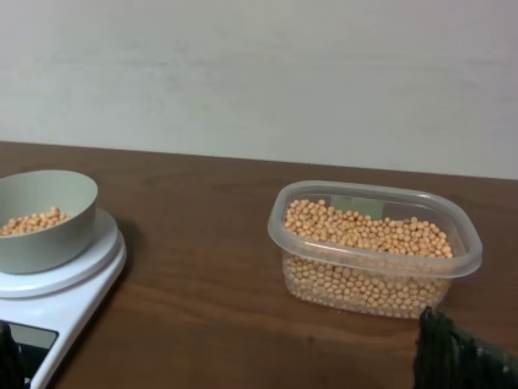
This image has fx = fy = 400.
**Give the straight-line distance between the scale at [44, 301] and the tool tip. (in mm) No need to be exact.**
Roughly 268 mm

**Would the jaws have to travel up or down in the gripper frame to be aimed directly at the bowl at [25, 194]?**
Down

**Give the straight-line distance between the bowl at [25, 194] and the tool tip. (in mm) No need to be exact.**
Roughly 354 mm

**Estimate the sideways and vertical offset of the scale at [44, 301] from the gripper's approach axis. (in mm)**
135 mm left / 125 mm down

